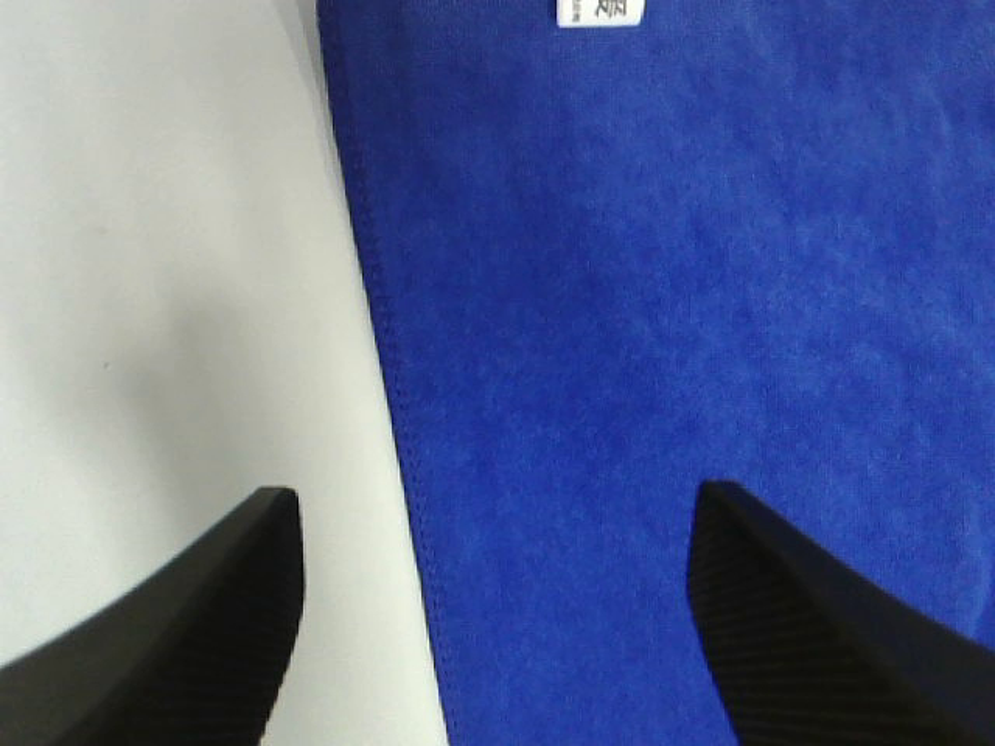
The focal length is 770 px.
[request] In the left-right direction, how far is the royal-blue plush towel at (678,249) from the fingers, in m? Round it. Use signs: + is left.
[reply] -0.06
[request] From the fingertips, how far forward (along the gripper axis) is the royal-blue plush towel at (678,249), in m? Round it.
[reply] 0.12
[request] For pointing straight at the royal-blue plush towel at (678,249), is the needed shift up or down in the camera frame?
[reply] up
